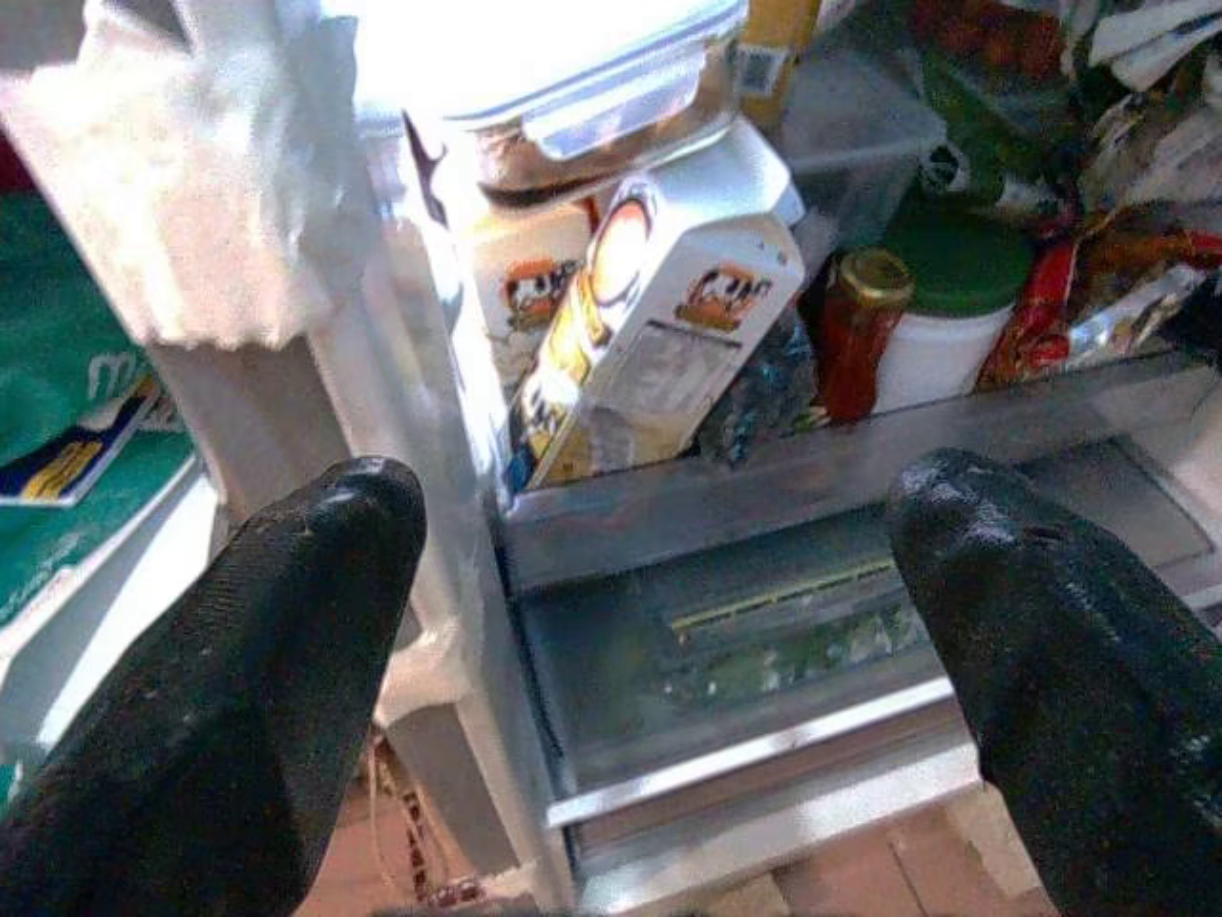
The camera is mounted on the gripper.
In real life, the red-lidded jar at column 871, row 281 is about 9.3cm long.
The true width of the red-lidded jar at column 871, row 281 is 3.5cm.
